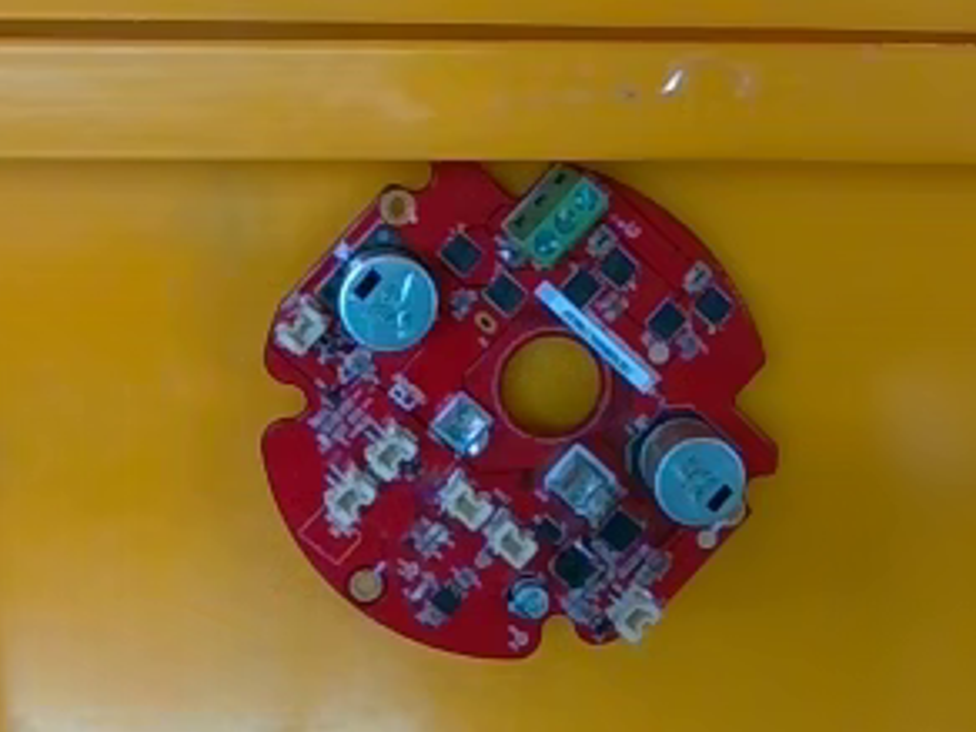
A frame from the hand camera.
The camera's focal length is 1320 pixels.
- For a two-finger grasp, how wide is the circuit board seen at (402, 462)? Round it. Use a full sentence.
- For the circuit board seen at (402, 462), the width is 9 cm.
